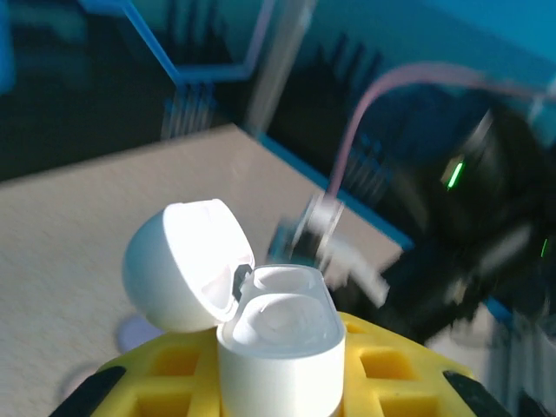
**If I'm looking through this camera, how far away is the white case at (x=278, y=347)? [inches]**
about 2.1 inches

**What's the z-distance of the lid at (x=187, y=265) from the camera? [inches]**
about 2.4 inches

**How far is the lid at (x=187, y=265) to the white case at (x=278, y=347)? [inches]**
about 0.8 inches

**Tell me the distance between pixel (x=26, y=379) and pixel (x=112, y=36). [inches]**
about 17.3 inches

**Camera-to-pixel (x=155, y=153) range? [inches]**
about 26.2 inches

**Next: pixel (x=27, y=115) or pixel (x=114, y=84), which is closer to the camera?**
pixel (x=27, y=115)

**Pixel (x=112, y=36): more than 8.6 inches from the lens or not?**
yes

